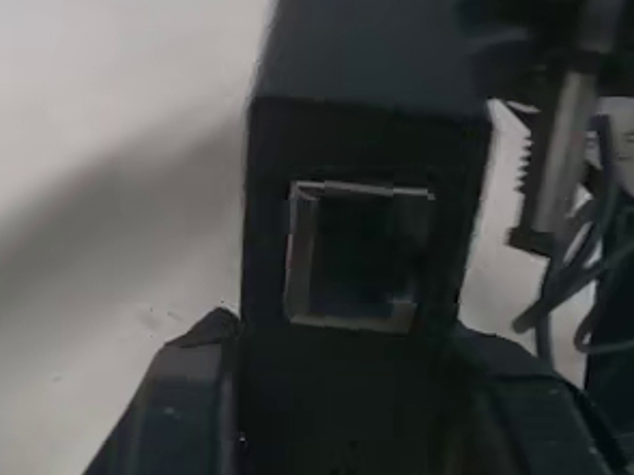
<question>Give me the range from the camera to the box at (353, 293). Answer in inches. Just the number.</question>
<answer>3.2</answer>
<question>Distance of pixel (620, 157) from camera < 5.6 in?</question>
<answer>no</answer>
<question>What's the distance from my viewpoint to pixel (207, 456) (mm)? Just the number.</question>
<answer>68</answer>
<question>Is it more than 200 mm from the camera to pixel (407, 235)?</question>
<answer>no</answer>
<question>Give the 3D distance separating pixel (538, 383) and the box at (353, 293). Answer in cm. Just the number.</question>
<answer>1.8</answer>
